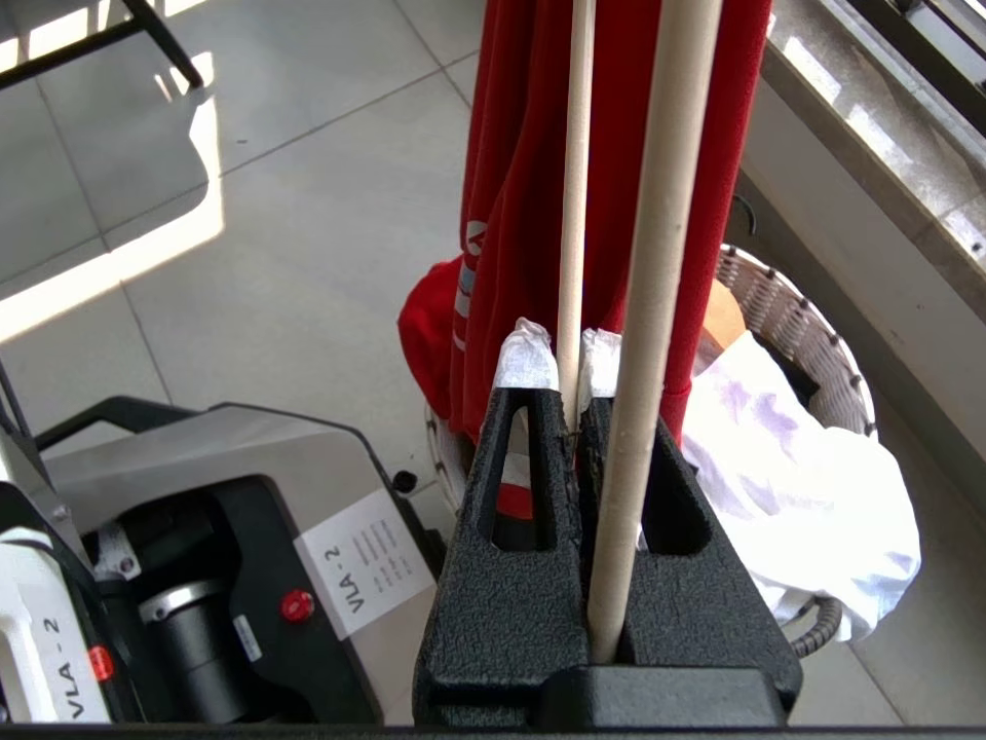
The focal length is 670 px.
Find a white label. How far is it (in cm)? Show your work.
Position in the image: (367, 562)
Endpoints: (334, 514), (389, 612)
Apparent size = √((389 − 334)² + (612 − 514)²) = 112 px
Real size ≈ 10.3 cm
Distance = focal length × real size ÷ apparent size = 670 × 10.3 ÷ 112 = 61.6 cm
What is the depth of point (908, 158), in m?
0.707
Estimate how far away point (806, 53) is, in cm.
76.1
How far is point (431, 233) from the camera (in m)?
1.039
